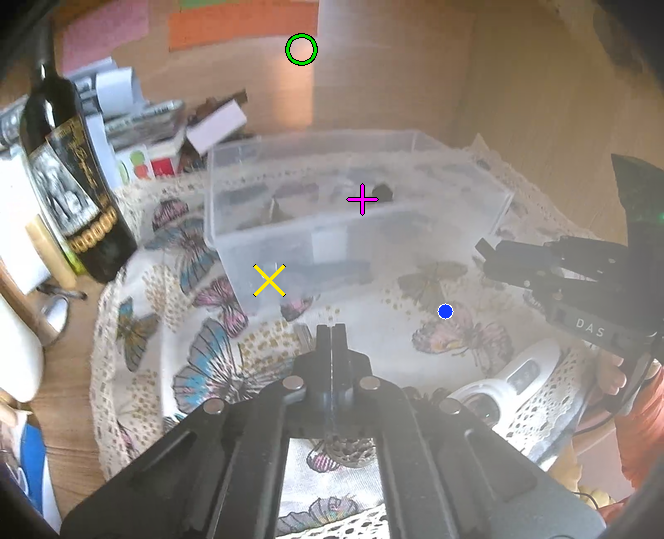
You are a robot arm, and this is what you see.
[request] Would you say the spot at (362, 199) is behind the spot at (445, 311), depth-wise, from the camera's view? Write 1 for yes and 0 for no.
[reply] 1
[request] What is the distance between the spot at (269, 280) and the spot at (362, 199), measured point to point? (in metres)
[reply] 0.174 m.
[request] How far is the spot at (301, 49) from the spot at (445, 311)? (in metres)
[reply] 0.376 m.
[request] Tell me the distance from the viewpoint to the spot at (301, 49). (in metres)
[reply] 0.260 m.
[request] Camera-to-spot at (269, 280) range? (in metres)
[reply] 0.158 m.
